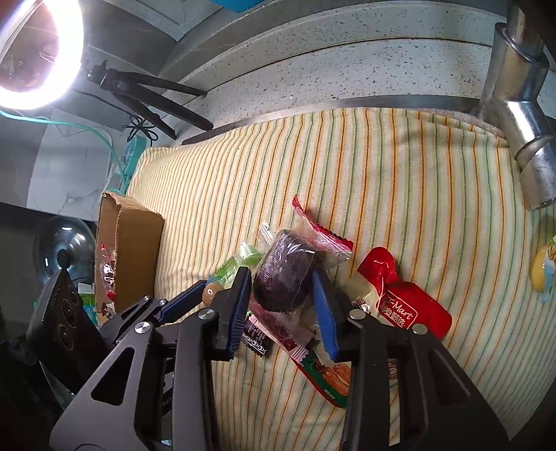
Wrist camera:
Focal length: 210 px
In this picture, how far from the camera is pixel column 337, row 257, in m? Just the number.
0.114
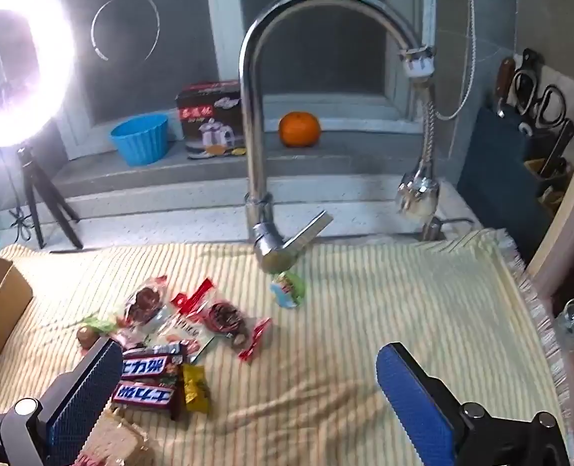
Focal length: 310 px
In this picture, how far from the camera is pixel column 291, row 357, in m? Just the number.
0.289
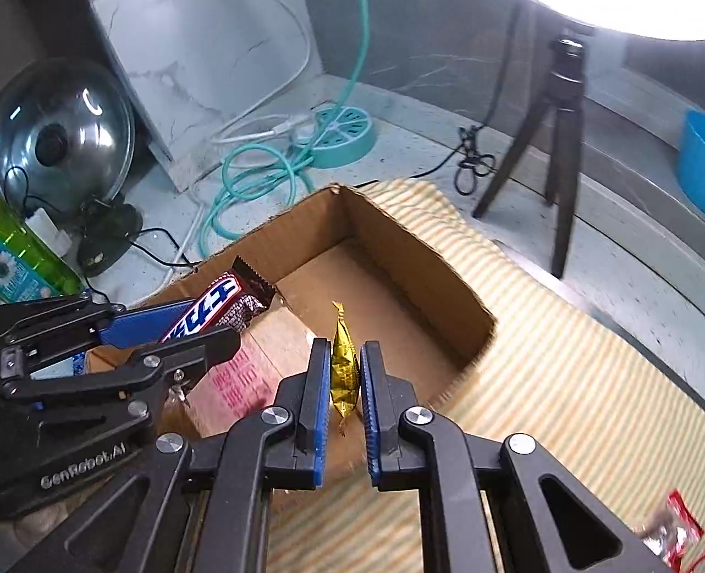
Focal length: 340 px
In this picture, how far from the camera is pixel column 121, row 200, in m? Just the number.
0.466
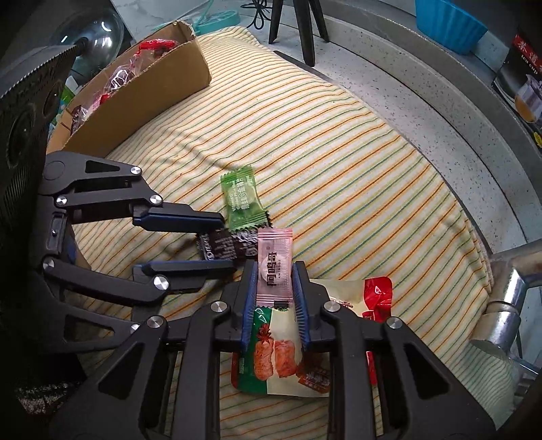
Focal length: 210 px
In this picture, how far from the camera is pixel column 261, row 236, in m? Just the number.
0.127
